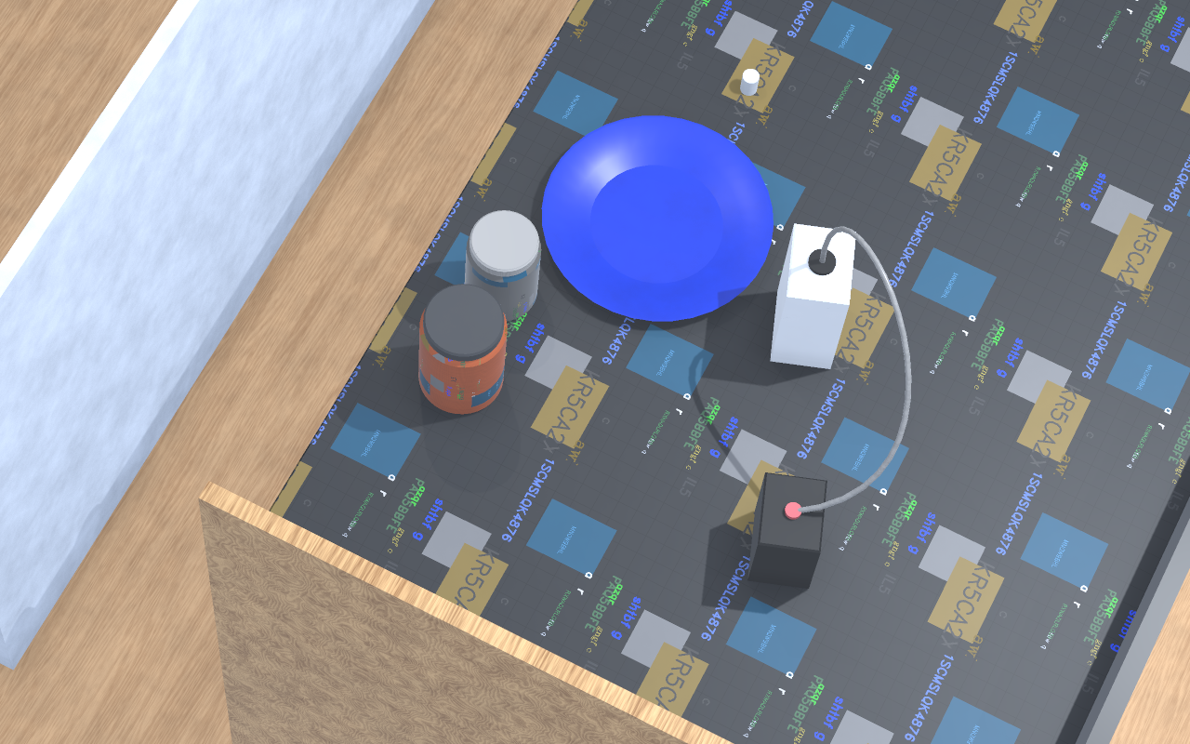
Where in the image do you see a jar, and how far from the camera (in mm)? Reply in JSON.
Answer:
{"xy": [505, 260], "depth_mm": 3297}

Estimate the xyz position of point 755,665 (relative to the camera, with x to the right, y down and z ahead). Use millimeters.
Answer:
(164, 299, 3250)

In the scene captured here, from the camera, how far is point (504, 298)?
3341 millimetres

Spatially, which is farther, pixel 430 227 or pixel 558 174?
pixel 430 227

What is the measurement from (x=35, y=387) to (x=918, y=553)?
0.975 m

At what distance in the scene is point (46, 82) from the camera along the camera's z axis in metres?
4.244

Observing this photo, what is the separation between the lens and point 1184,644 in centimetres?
399.8

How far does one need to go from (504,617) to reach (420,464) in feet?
0.626

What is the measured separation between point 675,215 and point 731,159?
0.089m

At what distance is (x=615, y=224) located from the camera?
3452 mm

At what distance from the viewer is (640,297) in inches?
134.18

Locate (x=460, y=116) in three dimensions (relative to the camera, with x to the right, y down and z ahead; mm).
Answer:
(-180, -341, 4259)

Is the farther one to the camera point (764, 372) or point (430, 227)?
point (430, 227)

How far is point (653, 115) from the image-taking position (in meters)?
3.494

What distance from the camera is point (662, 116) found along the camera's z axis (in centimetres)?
349.4

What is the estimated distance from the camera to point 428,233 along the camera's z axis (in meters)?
4.181

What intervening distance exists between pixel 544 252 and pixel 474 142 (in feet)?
2.730
